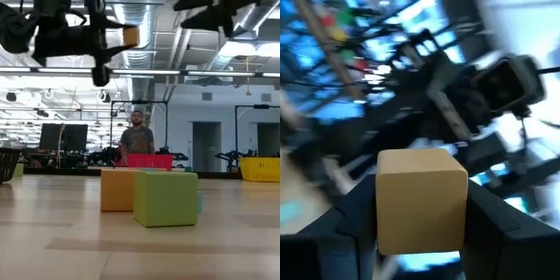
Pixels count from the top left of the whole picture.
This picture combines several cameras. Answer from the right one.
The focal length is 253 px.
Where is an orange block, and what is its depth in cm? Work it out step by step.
Position in the image: (420, 198)
Edge pixels: (375, 202), (466, 199)
Apparent size = √((466 - 375)² + (202 - 199)²) = 91 px
Real size ≈ 2.9 cm
Depth = focal length · real size / apparent size = 253 · 2.9 / 91 = 8.1 cm
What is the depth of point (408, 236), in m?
0.081
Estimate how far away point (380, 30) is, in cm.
229.4
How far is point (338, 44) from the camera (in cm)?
221.2
